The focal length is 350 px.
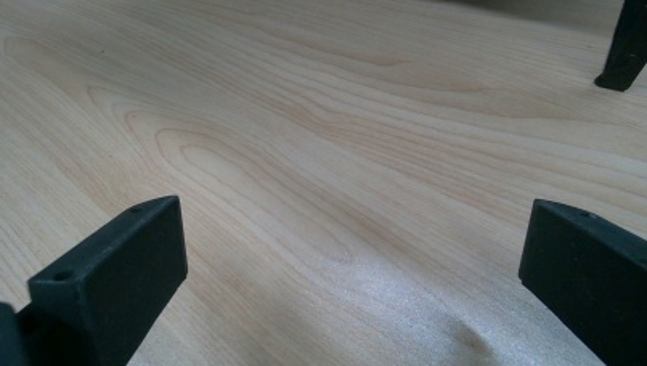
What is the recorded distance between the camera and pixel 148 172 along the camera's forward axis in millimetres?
216

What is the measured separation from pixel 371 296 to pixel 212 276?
0.075 meters

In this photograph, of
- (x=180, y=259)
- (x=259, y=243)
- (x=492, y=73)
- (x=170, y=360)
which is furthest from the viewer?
(x=492, y=73)

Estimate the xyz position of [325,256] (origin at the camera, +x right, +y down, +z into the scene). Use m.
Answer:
(0.001, 0.035, 0.168)

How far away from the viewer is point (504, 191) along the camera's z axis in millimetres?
185

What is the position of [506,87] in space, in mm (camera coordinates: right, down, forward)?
(127, -67, 243)

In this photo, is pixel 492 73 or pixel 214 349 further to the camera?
pixel 492 73

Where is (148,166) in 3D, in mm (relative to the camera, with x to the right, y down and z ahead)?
(-111, -11, 220)

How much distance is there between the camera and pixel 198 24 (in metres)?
0.352

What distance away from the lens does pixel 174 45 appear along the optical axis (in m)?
0.327

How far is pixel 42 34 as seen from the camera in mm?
373

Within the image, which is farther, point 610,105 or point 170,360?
point 610,105

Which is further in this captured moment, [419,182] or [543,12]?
[543,12]

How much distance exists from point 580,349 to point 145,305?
15.3 centimetres

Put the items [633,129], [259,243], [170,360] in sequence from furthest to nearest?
[633,129]
[259,243]
[170,360]

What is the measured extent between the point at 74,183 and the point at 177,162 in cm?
6.4

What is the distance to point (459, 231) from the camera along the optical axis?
171 millimetres

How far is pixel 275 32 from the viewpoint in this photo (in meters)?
0.327

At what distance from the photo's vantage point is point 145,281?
3.00 inches

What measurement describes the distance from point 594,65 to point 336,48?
19.3 centimetres

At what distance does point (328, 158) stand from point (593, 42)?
0.772ft

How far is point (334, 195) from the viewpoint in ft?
0.631
